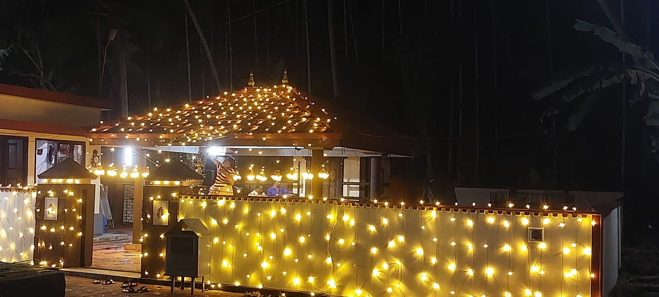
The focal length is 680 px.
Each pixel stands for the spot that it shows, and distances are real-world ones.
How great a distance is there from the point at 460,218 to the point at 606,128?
13065 mm

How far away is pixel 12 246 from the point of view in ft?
44.4

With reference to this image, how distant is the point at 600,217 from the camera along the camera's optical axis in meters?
8.74

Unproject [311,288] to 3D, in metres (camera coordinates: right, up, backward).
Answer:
(-0.29, -2.22, -10.73)

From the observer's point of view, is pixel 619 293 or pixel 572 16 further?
pixel 572 16

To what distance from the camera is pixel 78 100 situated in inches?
812

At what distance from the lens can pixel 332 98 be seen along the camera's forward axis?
26.2 meters

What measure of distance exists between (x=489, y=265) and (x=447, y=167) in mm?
15970

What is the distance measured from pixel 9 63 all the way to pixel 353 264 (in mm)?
24482

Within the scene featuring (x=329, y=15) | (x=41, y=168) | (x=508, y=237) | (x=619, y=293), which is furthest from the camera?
(x=329, y=15)

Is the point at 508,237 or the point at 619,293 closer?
the point at 508,237

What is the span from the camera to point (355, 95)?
26.1m

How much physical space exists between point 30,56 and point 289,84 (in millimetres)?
18172

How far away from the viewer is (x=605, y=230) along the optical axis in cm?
962

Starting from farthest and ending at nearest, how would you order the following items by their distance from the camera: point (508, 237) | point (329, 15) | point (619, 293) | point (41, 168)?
point (329, 15), point (41, 168), point (619, 293), point (508, 237)

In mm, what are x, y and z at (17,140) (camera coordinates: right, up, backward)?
(-8394, 224, -17709)

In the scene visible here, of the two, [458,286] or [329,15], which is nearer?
[458,286]

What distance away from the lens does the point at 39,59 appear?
91.2 feet

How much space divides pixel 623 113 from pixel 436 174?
6.93 metres

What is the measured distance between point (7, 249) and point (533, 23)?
18290 mm

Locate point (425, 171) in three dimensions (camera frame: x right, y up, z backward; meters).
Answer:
(3.49, -0.85, -25.09)

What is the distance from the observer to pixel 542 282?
29.9 feet

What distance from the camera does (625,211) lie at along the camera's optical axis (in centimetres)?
1830
